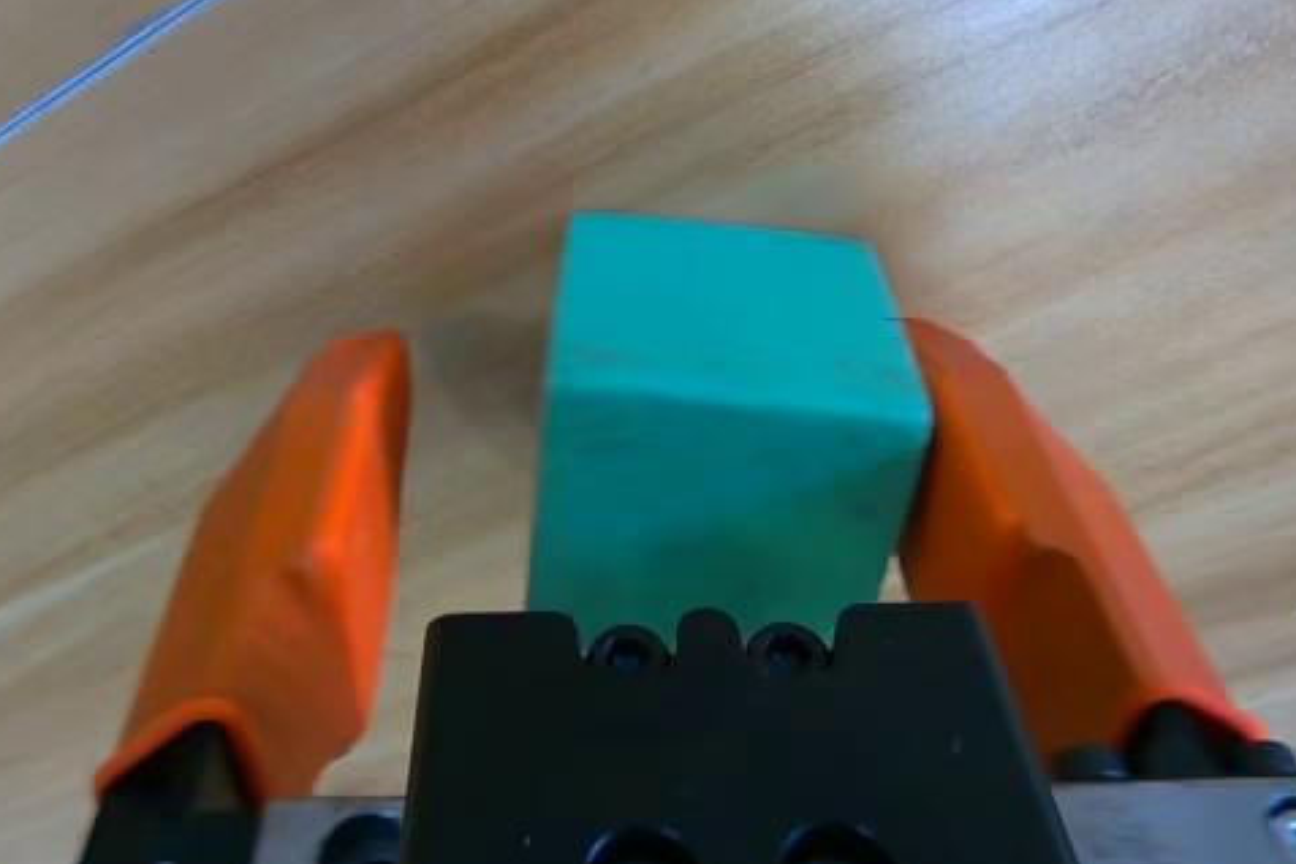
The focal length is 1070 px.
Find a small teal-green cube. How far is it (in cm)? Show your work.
Location: (740, 403)
Endpoints: (543, 421), (922, 455)
Span in pixels = √((922 - 543)² + (455 - 421)²) = 381 px
Real span ≈ 3.9 cm
Distance from the camera = focal length · real span / span in pixels = 1070 · 3.9 / 381 = 11.0 cm
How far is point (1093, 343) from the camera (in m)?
0.15
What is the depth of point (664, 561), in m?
0.12
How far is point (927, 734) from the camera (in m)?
0.07
